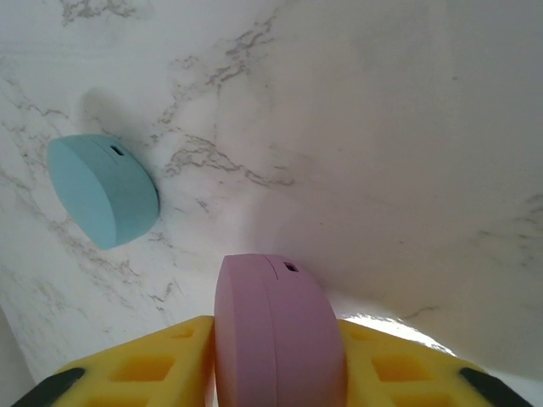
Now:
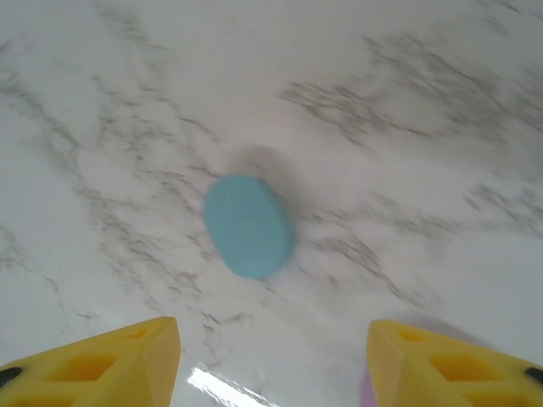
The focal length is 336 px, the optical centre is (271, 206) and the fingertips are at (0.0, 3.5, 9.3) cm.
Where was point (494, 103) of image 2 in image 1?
out of view
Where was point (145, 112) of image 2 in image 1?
[30, 128]
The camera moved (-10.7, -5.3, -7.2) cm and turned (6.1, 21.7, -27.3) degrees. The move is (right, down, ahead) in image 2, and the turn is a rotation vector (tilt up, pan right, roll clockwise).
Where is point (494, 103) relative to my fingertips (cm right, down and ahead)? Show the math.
Same point in image 1: out of view, so can't triangulate
Estimated depth ~ 16.3 cm
Right of the camera = (x - centre x) * depth / focal length = (494 - 271) * 16.3 / 336 = 10.8 cm
Down from the camera = (y - centre y) * depth / focal length = (103 - 206) * 16.3 / 336 = -5.0 cm
From the fingertips = (right, down, depth) - fingertips = (10.8, -5.0, 16.3) - (0.0, 3.5, 9.3) = (10.8, -8.5, 7.0) cm
Between the fingers? no
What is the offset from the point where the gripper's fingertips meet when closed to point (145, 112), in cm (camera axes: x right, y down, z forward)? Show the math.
Same point in image 1: (30, 128)
Lens distortion: small
With the camera's turn undone = (30, 128) rotated by (-6.1, -21.7, 27.3) degrees = (-128, -36)
Disparity in x = -128 - 145 = -273 px
Pixels from centre = -128 - 271 = -399 px
Depth = (focal length * move right - pixels from centre * move ahead) / disparity = (336 * (-10.7) - (-399) * (-7.2)) / (-273) = (-3595.2 - 2872.8) / (-273) = -6468 / (-273) = 23.7 cm
Right of the camera = (x - centre x) * depth / focal length = (145 - 271) * 23.7 / 336 = -8.9 cm
Down from the camera = (y - centre y) * depth / focal length = (112 - 206) * 23.7 / 336 = -6.6 cm
From the fingertips = (right, down, depth) - fingertips = (-8.9, -6.6, 23.7) - (0.0, 3.5, 9.3) = (-8.9, -10.1, 14.4) cm
Between the fingers? no
